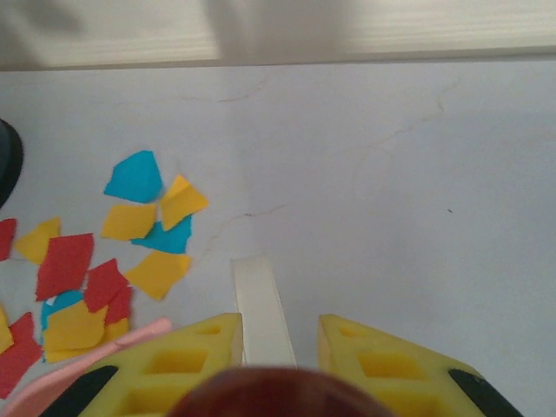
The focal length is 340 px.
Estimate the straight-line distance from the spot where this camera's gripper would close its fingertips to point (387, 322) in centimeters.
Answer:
21.3

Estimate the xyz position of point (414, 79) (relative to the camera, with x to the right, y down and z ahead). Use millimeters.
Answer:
(171, -159, 418)

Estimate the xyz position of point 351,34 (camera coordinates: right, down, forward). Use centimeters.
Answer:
(9.6, -22.4, 43.5)

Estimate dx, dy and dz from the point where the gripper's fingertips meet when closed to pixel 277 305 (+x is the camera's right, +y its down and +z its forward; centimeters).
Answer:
(-0.1, 1.3, 6.9)

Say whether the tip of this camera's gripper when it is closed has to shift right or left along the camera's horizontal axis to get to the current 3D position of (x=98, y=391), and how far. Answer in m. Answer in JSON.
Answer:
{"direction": "left", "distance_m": 0.031}

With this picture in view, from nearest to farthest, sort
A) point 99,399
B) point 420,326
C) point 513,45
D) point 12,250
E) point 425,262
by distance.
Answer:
point 99,399 < point 420,326 < point 425,262 < point 12,250 < point 513,45

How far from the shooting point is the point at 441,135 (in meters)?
0.370

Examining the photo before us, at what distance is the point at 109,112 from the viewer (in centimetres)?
43.8

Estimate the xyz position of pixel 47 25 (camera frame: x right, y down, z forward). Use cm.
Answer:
(-30.3, -24.2, 44.8)

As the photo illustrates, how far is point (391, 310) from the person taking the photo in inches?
11.11

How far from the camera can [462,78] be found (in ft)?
1.353

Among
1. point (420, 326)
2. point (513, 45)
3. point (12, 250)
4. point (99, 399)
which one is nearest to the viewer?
point (99, 399)

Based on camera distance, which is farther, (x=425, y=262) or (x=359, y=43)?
(x=359, y=43)

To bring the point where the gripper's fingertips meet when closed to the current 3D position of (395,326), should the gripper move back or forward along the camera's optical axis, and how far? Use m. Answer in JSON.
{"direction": "forward", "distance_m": 0.182}

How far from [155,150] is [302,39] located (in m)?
0.239

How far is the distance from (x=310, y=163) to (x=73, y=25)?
369mm

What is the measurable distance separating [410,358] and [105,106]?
18.95 inches

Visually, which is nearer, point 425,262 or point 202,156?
point 425,262

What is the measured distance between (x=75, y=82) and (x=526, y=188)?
0.567 metres

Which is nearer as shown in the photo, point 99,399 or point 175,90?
point 99,399

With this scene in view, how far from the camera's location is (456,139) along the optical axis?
1.202 feet

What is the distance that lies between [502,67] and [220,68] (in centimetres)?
35.8

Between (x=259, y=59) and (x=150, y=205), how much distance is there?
25.6cm

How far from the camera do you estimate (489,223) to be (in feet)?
1.027

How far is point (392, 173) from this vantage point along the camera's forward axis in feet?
1.152

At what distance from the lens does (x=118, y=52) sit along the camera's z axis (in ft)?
1.564

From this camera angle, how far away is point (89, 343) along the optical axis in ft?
0.942
